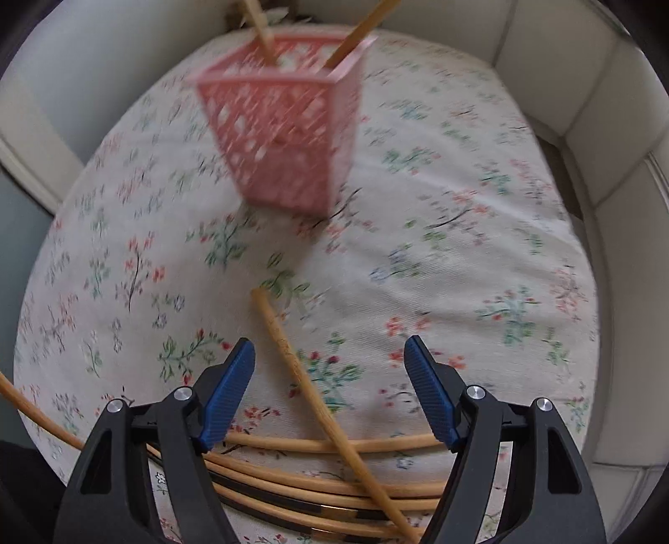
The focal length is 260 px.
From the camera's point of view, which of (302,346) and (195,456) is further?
(302,346)

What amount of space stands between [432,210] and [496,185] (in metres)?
0.080

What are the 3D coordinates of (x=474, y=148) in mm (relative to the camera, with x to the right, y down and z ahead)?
(138, -123, 196)

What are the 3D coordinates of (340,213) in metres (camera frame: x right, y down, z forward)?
(0.007, -0.042, 0.168)

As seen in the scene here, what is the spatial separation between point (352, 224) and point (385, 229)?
2.2 cm

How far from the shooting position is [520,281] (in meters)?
0.148

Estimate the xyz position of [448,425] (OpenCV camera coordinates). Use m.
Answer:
(0.036, 0.045, 0.062)

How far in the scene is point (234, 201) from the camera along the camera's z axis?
0.568 ft

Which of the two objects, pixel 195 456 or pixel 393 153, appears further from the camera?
pixel 393 153

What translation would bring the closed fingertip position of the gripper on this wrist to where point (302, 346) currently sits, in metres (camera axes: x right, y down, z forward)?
(-0.016, 0.001, 0.008)

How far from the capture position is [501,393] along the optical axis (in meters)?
0.122

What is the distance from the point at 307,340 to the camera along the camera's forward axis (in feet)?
0.454

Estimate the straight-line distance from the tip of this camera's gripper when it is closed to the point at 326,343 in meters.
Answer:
0.009

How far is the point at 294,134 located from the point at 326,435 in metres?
0.151

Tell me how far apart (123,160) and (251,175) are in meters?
0.206

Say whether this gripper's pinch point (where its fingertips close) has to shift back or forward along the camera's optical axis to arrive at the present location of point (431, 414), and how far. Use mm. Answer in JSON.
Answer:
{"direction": "back", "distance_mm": 54}

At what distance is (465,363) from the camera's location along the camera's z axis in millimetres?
131

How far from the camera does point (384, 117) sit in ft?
0.681

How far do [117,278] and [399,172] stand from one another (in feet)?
0.772

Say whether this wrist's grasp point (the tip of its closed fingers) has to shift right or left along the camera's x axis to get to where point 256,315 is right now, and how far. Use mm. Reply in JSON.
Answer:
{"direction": "left", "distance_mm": 44}

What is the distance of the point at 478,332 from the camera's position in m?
0.137

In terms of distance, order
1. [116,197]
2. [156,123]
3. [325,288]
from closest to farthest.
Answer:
[325,288] < [116,197] < [156,123]

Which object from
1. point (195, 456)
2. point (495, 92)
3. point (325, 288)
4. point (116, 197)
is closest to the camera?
point (195, 456)

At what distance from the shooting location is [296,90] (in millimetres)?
83

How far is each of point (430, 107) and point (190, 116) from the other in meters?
0.263

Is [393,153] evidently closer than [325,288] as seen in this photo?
No

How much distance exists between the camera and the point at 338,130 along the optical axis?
10.9 centimetres
